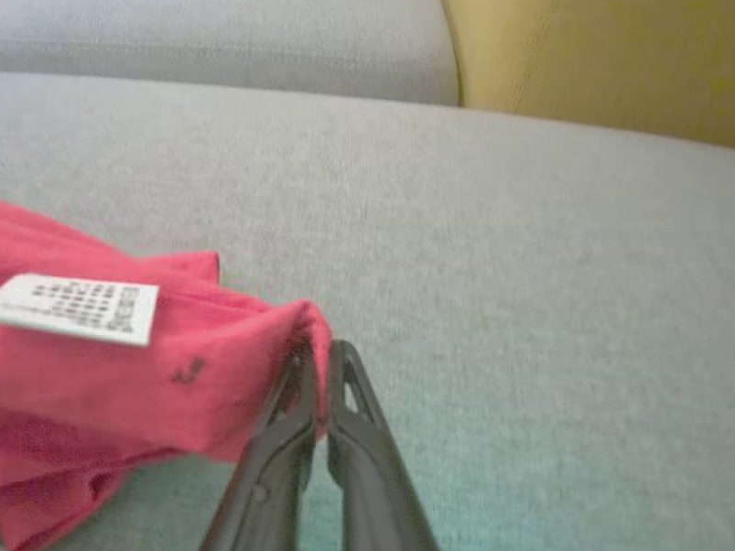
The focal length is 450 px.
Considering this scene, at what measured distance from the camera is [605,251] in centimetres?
23.0

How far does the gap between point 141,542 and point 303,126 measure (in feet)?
0.775

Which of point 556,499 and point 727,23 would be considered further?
point 727,23

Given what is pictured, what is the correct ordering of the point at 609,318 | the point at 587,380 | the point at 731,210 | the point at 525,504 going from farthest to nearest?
the point at 731,210
the point at 609,318
the point at 587,380
the point at 525,504

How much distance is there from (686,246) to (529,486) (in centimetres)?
16.6

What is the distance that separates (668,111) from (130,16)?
1.765 feet

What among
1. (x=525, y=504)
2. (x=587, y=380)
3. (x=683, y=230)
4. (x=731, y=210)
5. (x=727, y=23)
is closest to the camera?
(x=525, y=504)

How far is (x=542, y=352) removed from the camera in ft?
0.590

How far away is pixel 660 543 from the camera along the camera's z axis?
0.454 ft

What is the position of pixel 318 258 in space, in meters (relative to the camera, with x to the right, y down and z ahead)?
(-0.022, -0.007, 0.197)

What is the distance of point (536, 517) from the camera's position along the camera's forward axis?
0.451ft

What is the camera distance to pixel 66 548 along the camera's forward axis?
11.2cm

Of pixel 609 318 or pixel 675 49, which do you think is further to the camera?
pixel 675 49

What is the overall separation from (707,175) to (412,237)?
0.715 ft

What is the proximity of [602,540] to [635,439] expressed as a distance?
40mm

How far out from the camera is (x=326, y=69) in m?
0.480

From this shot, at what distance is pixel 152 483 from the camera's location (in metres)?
0.126

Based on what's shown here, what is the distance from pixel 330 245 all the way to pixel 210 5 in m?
0.421

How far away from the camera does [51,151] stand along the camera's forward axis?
23.5 centimetres

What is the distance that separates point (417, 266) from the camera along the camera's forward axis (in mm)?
202

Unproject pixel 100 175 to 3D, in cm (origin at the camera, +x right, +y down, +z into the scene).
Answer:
(-13.7, -5.2, 22.2)

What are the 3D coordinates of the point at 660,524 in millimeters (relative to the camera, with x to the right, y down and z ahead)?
(92, 78, 142)
